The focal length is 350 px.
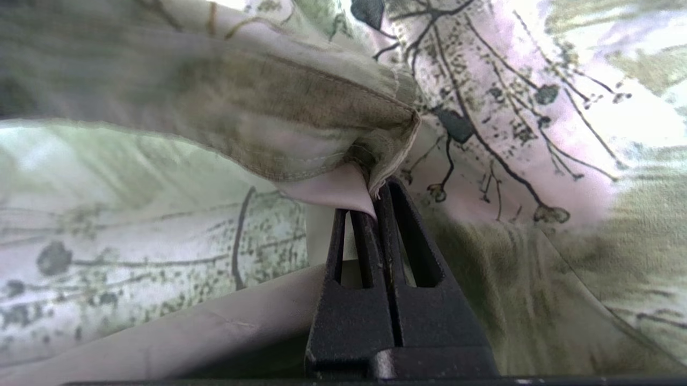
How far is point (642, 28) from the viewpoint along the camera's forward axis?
115 mm

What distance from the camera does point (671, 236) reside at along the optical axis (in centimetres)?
11.5

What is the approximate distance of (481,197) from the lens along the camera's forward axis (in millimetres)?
145

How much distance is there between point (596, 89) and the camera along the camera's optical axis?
124mm

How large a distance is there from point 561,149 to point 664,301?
6.1cm

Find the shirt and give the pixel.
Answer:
(300, 124)

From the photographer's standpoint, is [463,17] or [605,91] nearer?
[605,91]

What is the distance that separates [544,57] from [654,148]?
4.9 cm

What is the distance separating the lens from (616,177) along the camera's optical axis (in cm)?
12.1

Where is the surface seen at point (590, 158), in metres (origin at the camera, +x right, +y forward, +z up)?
(0.089, 0.126, 0.013)

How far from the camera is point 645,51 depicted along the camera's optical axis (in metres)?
0.115

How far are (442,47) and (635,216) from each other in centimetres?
9.8

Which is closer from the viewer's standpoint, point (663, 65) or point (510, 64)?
point (663, 65)

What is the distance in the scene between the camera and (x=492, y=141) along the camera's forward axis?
0.468 feet

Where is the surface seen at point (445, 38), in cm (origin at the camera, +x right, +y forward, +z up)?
(4.4, 15.2, 6.9)

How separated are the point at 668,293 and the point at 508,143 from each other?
0.074 m

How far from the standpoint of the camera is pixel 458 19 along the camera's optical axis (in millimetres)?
148
